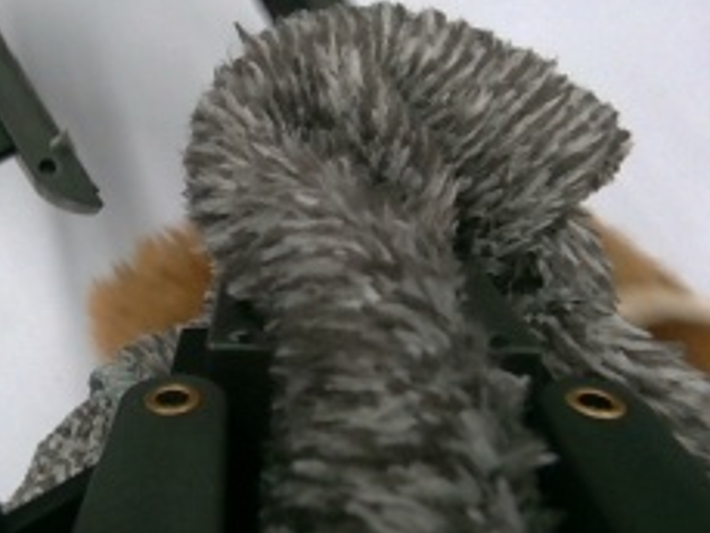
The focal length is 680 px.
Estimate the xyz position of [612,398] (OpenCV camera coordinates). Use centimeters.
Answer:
(2.7, 1.4, 7.5)

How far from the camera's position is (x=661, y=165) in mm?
307

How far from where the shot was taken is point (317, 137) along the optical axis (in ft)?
0.293

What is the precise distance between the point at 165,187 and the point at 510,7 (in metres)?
0.208

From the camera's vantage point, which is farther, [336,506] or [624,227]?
[624,227]

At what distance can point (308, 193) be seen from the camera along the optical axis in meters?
0.084

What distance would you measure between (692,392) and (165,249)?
0.179 meters

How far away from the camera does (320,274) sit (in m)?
0.079

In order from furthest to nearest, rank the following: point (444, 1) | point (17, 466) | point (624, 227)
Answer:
point (444, 1) → point (624, 227) → point (17, 466)

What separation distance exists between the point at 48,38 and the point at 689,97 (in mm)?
298

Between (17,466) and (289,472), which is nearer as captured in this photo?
(289,472)

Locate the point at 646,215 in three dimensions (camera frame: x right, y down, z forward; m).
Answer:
(0.117, -0.021, 0.289)

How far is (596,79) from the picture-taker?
13.07 inches

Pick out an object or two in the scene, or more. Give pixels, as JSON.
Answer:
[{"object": "grey garment", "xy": [395, 215]}]

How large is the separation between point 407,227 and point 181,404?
3.4cm

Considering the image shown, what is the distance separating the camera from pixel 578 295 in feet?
0.372

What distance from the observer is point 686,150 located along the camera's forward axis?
316 mm

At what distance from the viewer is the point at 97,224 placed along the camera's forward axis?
234 millimetres
